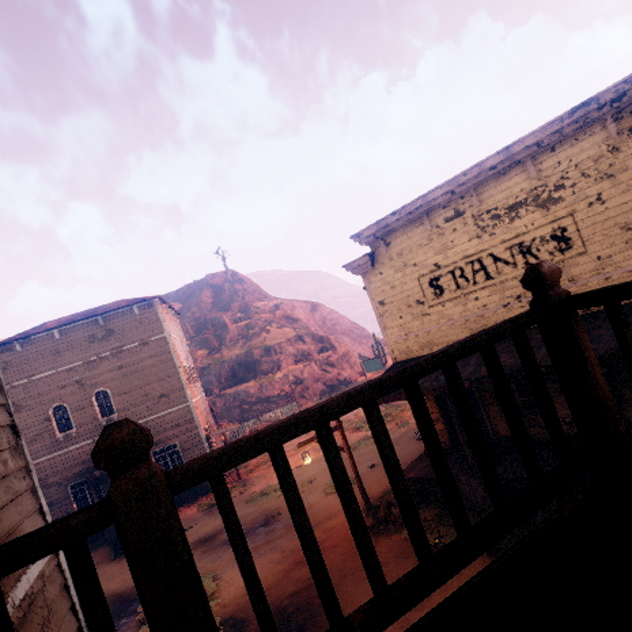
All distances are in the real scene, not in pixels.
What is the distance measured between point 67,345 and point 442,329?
1996 centimetres

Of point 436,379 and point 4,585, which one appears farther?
point 436,379

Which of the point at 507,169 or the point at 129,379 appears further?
the point at 129,379

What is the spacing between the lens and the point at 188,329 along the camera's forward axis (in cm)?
6368

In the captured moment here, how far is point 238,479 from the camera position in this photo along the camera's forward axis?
24.9 m

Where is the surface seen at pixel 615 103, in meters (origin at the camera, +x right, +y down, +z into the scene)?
(6.54, -4.64, 8.74)

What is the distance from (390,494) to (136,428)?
15.4m

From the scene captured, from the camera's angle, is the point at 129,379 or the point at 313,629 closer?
the point at 313,629

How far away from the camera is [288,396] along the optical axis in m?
42.6

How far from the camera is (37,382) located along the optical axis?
937 inches

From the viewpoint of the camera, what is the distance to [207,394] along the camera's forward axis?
47.6m

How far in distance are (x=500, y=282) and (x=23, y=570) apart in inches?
448

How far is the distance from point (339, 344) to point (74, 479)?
3080 cm

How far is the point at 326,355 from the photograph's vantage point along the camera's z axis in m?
47.8

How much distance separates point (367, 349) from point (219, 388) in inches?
970

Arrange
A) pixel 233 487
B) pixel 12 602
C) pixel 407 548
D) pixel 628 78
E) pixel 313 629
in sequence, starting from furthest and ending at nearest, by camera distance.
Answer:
pixel 233 487 > pixel 407 548 > pixel 313 629 > pixel 628 78 > pixel 12 602

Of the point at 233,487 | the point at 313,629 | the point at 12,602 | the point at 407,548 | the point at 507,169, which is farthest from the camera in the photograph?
the point at 233,487

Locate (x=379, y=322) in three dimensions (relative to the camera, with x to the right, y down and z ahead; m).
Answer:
(2.35, 0.22, 15.37)

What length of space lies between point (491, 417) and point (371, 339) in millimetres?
55712

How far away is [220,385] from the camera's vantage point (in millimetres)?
47927

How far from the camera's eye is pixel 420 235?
13.3 meters

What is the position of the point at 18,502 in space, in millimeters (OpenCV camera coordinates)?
(-2604, 1640, 4201)

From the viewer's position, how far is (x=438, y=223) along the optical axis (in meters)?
12.8
